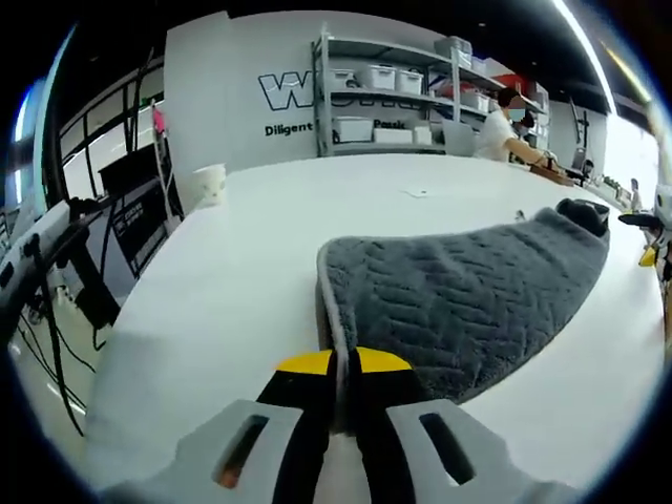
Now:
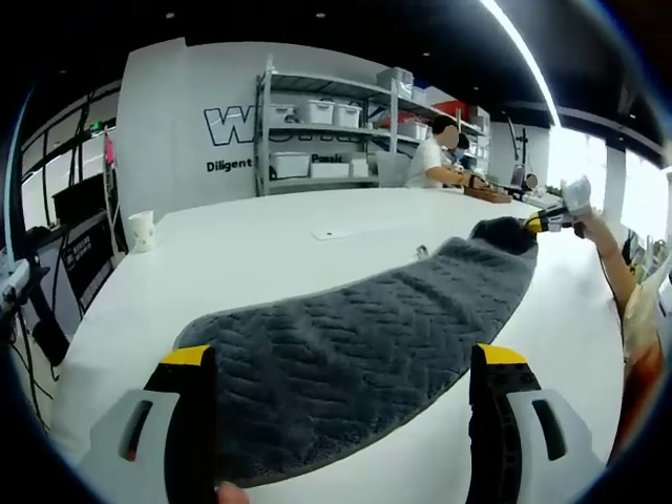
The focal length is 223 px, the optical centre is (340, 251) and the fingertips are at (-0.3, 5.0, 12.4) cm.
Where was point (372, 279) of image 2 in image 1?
[490, 230]
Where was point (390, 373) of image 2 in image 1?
[526, 305]
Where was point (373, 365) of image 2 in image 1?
[513, 298]
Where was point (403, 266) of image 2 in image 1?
[510, 224]
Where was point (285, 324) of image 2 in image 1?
[431, 256]
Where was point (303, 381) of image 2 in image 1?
[461, 307]
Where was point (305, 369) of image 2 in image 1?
[460, 295]
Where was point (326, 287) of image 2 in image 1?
[445, 232]
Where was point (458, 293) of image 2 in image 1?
[558, 253]
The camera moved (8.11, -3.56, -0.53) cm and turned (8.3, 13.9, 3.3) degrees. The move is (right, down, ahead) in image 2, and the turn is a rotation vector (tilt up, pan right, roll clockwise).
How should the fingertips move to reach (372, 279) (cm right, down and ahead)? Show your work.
Match in image 1: (490, 230)
Lens distortion: too large to triangulate
Depth ≈ 28.8 cm
Right of the camera = (x - centre x) · depth / focal length = (372 - 340) · 28.8 / 223 = 4.1 cm
Down from the camera = (y - centre y) · depth / focal length = (279 - 251) · 28.8 / 223 = 3.6 cm
Offset = (right, down, depth) - fingertips = (4.1, 3.6, 28.8) - (-0.3, 5.0, 12.4) = (4.4, -1.4, 16.4) cm
Is that point where the fingertips would close? no
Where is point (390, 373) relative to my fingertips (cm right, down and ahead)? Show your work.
Match in image 1: (526, 305)
Lens distortion: too large to triangulate
Depth ≈ 15.2 cm
Right of the camera ≈ 3.8 cm
Down from the camera ≈ 9.4 cm
Offset = (right, down, depth) - fingertips = (3.8, 9.4, 15.2) - (-0.3, 5.0, 12.4) = (4.1, 4.4, 2.8) cm
Is that point where the fingertips would close? no
